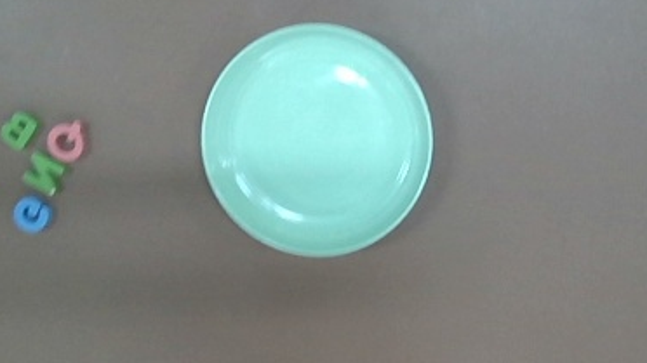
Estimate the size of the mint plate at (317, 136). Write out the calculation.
Physical span ≈ 20.1 cm
Opposite edges: (302, 256), (331, 25)
Span in pixels = √((331 − 302)² + (256 − 25)²) = 233 px
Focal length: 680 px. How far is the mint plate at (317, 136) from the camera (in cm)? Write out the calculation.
Distance = focal length × physical span ÷ span in pixels = 680 × 20.1 ÷ 233 = 58.7 cm
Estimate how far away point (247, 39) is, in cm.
58.7
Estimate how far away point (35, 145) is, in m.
0.61
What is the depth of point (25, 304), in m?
0.64
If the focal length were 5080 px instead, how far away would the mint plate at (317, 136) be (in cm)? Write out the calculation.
Distance = focal length × physical span ÷ span in pixels = 5080 × 20.1 ÷ 233 = 438.2 cm
